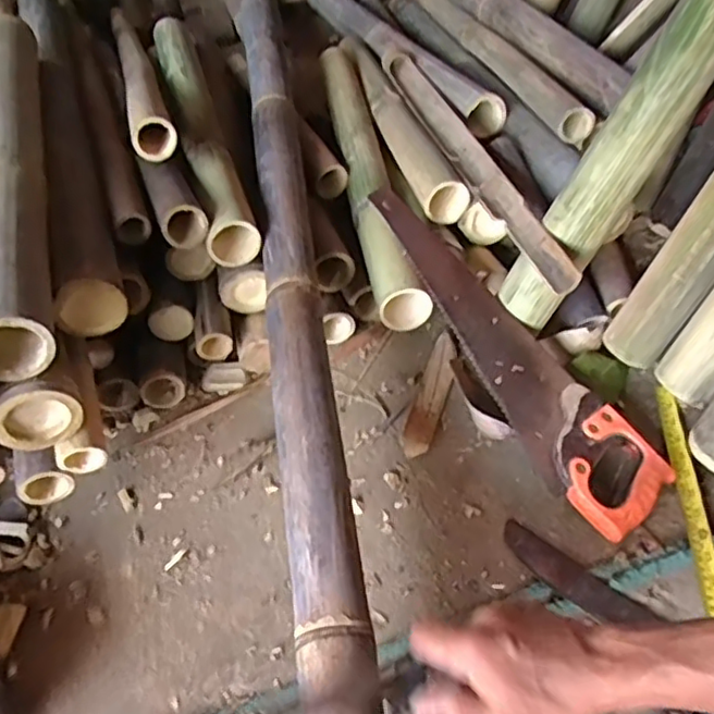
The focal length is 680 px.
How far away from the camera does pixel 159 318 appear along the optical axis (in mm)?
833

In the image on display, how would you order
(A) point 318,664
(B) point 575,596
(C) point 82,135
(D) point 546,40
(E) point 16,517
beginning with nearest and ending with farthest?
(A) point 318,664
(B) point 575,596
(E) point 16,517
(C) point 82,135
(D) point 546,40

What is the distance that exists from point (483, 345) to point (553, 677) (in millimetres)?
392

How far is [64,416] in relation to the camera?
2.166 feet

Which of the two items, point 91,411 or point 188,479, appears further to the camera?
point 188,479

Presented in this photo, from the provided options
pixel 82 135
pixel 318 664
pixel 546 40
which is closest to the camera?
pixel 318 664

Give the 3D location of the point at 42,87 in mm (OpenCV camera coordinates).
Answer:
(-424, -364, 919)

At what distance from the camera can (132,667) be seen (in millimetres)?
636

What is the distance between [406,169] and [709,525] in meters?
0.593

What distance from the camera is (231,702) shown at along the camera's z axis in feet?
1.989

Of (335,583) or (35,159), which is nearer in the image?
(335,583)

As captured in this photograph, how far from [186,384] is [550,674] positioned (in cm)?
54.3

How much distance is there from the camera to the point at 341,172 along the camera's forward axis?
0.971m

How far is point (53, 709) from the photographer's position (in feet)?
2.004

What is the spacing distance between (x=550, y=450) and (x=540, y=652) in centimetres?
27.4

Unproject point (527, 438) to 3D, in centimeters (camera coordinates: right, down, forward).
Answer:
(18.1, 8.6, 72.5)

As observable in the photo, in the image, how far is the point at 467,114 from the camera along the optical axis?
103.7cm

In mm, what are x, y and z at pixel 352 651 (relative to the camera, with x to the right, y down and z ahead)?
(-4, 220, 508)

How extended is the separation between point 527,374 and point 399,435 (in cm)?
16.1

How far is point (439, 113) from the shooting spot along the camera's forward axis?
3.411ft

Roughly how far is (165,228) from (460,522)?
459 mm

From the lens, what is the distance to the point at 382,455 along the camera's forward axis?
2.556 ft

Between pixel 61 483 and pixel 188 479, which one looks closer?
pixel 61 483
